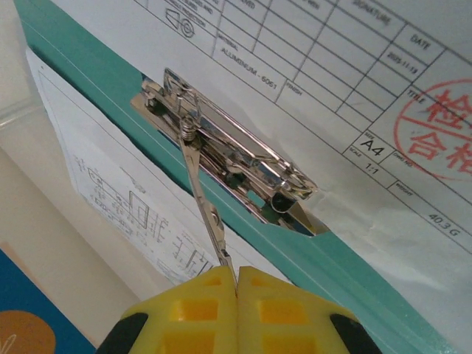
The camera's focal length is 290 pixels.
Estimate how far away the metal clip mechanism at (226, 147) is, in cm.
11.4
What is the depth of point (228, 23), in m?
0.079
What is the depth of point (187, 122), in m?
0.118
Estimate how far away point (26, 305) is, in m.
0.613
